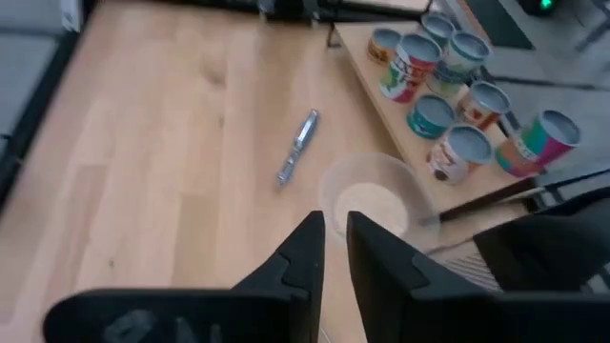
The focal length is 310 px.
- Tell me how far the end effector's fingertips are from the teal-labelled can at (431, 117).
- 39.5 cm
